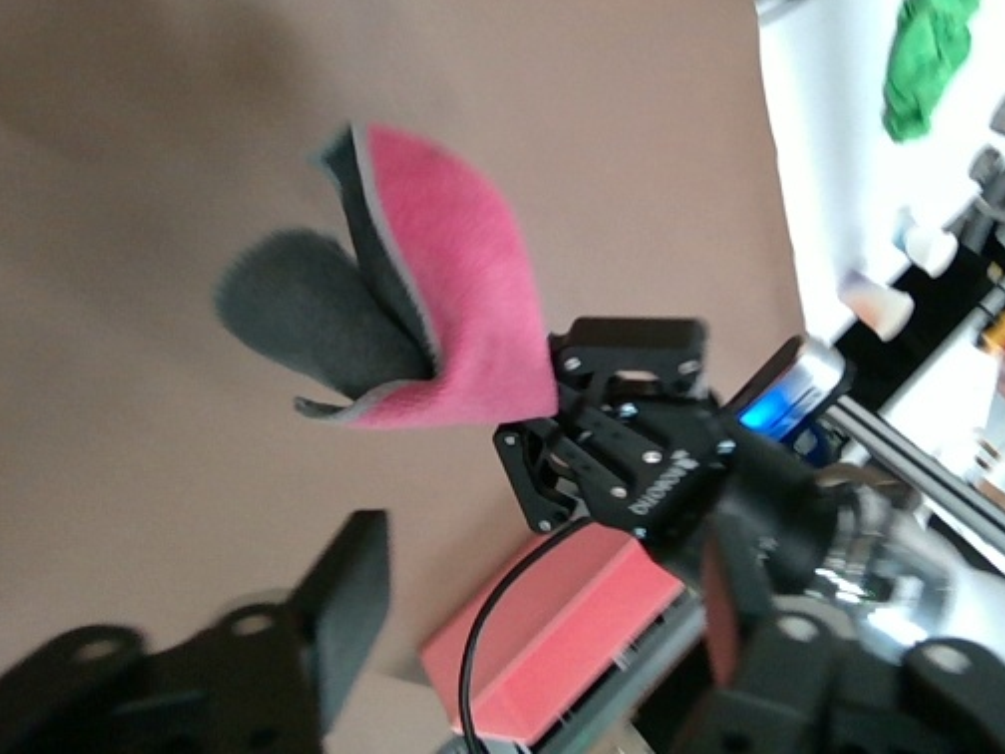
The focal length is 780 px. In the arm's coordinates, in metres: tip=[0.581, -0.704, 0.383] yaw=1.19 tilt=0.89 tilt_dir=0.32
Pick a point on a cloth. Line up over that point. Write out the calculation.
Cloth: pixel (441, 298)
Going straight down, the gripper lands at: (99, 26)
Gap right in the picture ~ 0.053 m
Gap up in the picture ~ -0.055 m
Picture right, in the arm's axes = (cos(yaw), sin(yaw)) = (cos(1.19), sin(1.19)) = (0.372, 0.928)
Picture up, in the arm's axes = (-sin(yaw), cos(yaw)) = (-0.928, 0.372)
Move = gap right * picture right + gap up * picture up = 0.053 * (0.372, 0.928) + (-0.055) * (-0.928, 0.372) = (0.071, 0.029) m
Goal = tip + move = (0.581, -0.704) + (0.071, 0.029) = (0.652, -0.675) m
Distance to move = sqrt(0.071**2 + 0.029**2) = 0.077 m
Lined up to begin with (within 0.02 m)? 0.077 >= 0.02, so no
